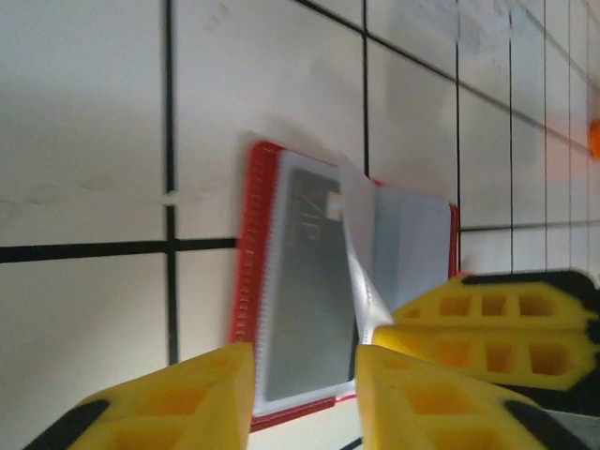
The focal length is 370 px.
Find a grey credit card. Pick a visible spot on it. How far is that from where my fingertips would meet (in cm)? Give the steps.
Where the fingertips would meet: at (303, 362), depth ≈ 9.4 cm
Grey credit card: at (311, 342), depth ≈ 15.4 cm
Ahead = object depth − fingertip depth = 15.4 − 9.4 = 6.0 cm
Right of the fingertips ≈ 0.4 cm
Down from the fingertips ≈ 1.4 cm
Total distance = √(ahead² + right² + down²) = √(6.0² + 0.4² + 1.4²) = 6.2 cm
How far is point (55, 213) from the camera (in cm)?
9.6
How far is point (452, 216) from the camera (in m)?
0.237
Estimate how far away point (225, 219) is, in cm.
13.0
